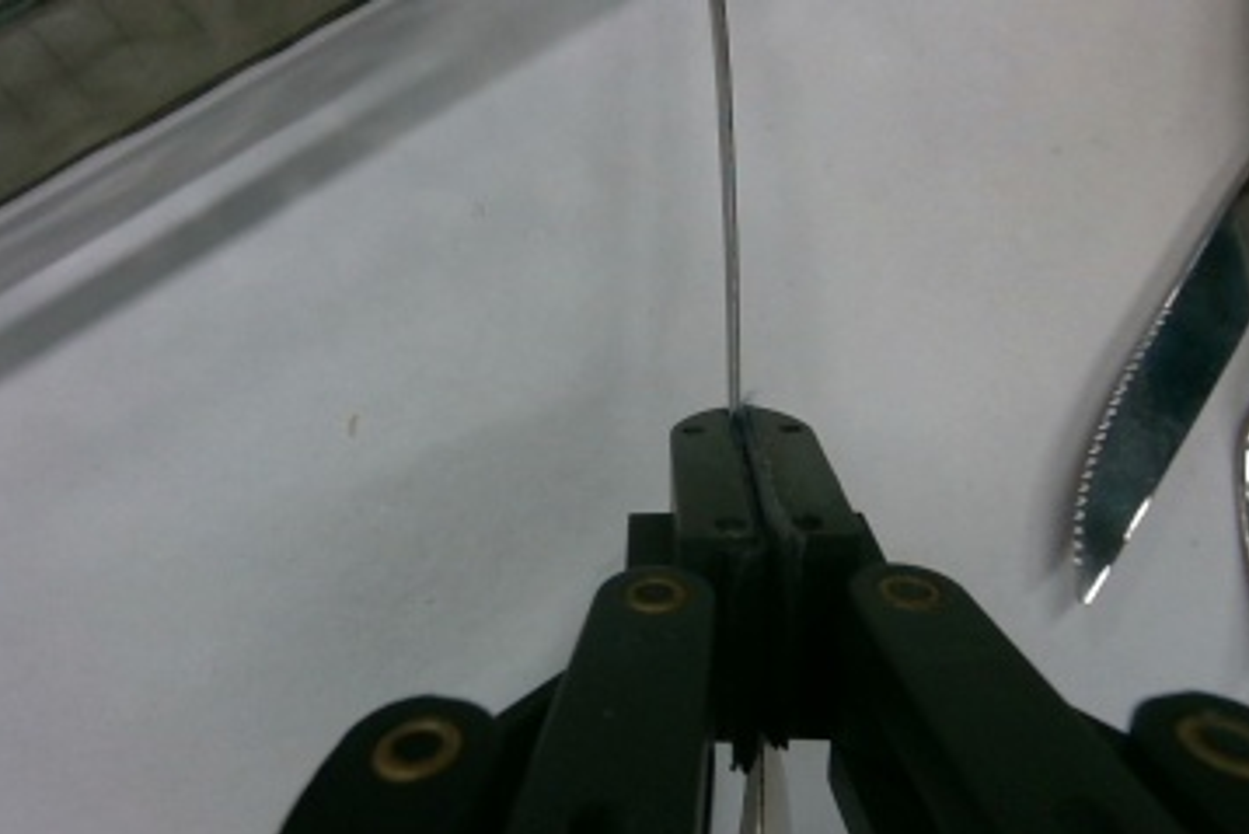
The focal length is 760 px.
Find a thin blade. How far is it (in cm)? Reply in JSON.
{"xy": [1187, 340], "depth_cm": 14.0}
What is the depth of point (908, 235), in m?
0.14
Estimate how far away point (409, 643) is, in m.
0.12
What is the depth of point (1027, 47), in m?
0.15
